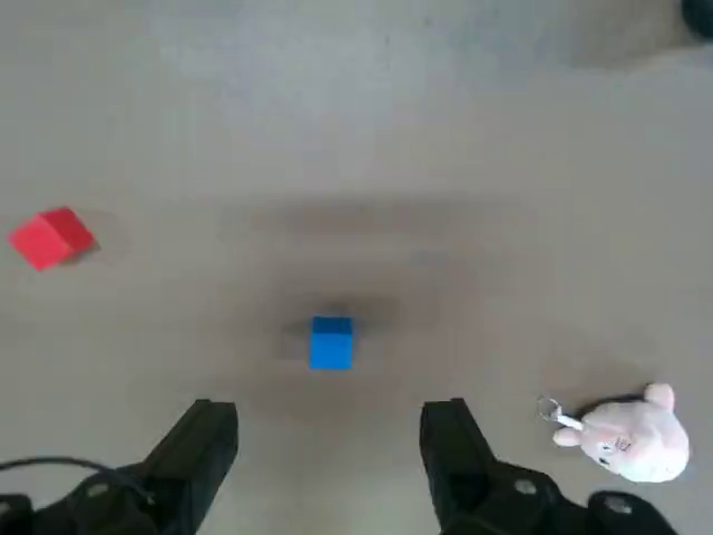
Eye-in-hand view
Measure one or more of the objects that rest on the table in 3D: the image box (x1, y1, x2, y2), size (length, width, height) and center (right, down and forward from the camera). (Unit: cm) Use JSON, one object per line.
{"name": "red cube", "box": [9, 207, 95, 271], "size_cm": [3.9, 3.9, 3.6], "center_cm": [-24.3, -2.4, 35.0]}
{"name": "blue cube", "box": [310, 317, 353, 371], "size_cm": [3.6, 3.5, 3.9], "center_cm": [-2.2, 6.6, 38.8]}

